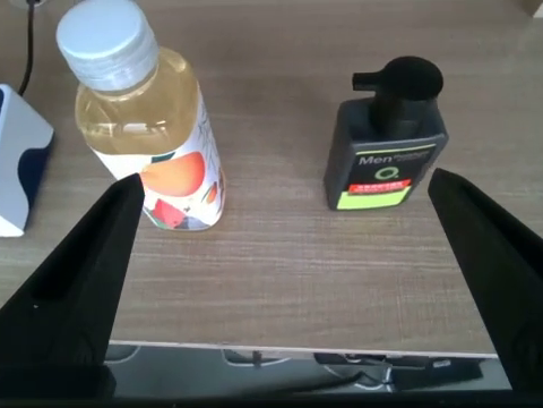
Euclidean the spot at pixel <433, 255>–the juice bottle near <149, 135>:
22.9cm
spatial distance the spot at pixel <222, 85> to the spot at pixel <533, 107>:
29.1cm
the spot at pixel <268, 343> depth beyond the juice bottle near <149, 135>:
9.2cm
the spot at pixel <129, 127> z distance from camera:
16.5cm
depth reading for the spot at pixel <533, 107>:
34.7cm
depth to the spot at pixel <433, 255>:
28.9cm
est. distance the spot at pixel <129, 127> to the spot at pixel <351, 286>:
19.4cm
